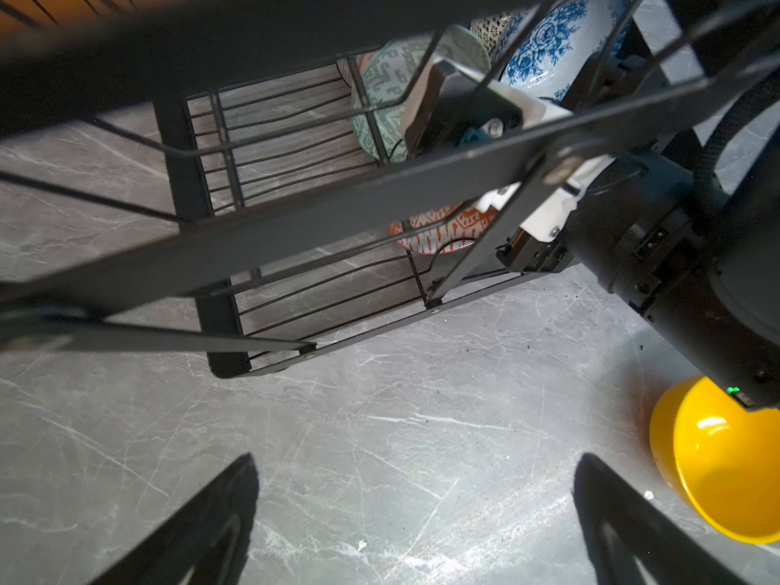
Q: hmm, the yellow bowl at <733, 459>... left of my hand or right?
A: right
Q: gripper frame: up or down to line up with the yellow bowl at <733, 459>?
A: down
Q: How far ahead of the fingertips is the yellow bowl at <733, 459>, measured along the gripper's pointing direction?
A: ~12.2 centimeters
